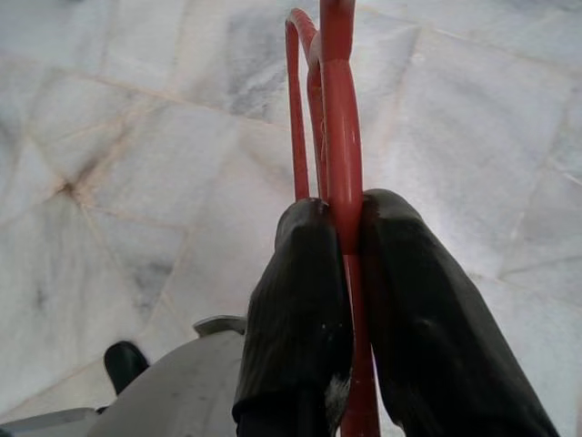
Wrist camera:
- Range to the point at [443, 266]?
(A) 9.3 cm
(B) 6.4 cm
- (B)
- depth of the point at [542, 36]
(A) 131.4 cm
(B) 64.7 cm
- (B)
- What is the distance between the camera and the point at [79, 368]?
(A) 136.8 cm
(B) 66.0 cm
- (B)
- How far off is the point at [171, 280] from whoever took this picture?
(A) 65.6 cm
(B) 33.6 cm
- (A)
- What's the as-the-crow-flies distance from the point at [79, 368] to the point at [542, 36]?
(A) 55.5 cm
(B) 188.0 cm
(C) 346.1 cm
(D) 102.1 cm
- (D)
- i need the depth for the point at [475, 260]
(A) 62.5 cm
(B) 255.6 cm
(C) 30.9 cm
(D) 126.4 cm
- (A)
